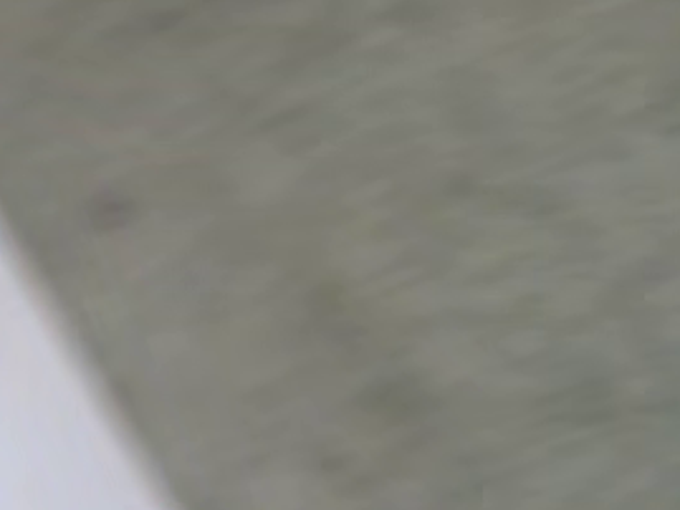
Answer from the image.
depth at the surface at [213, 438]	25 inches.
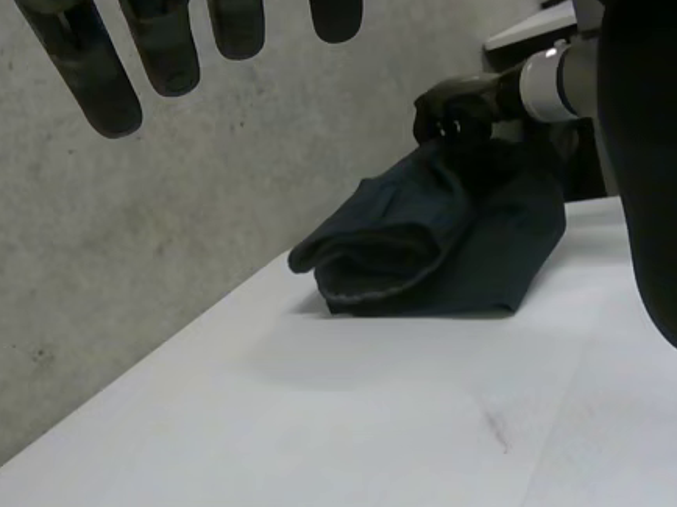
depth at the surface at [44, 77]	28 inches.
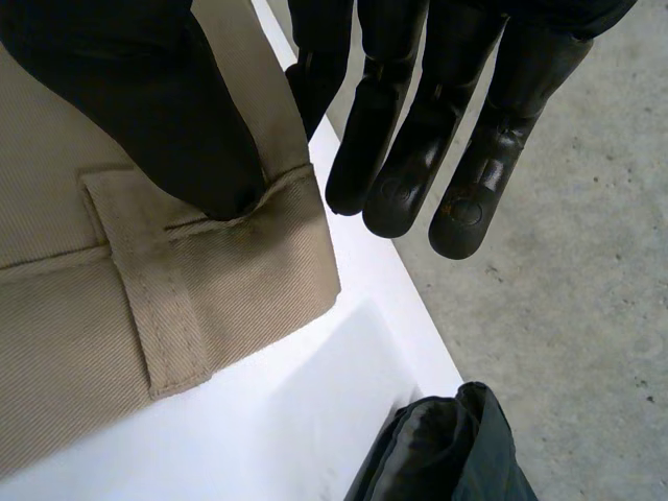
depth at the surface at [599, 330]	21 inches.
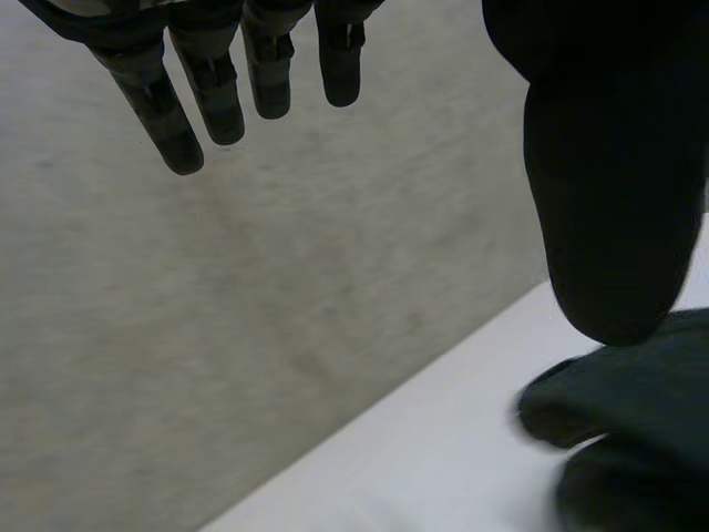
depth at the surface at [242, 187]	24 inches.
